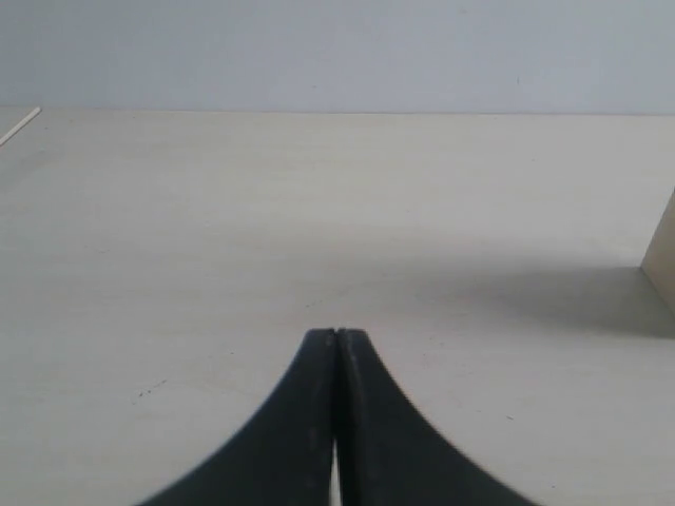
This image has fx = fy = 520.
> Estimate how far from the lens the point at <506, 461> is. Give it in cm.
Roughly 28 centimetres.
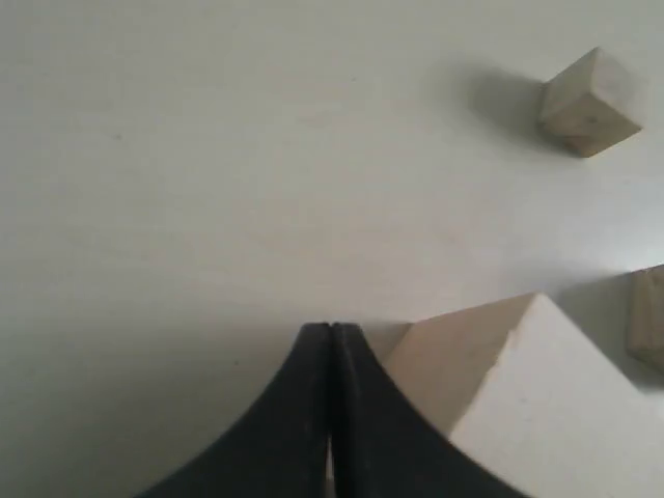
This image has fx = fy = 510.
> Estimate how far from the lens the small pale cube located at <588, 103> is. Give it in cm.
Roughly 28 centimetres.
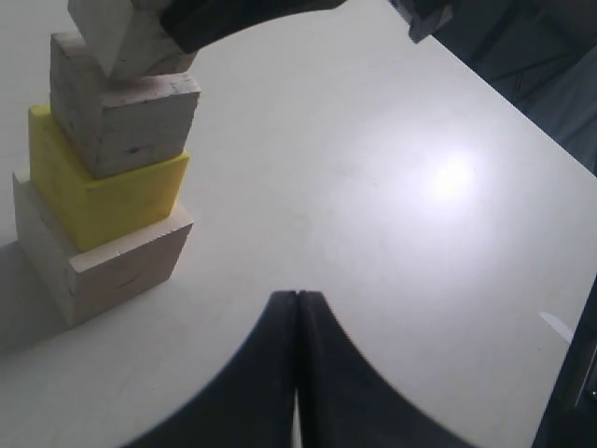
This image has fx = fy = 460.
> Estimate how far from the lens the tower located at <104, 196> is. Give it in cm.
Roughly 24 centimetres.
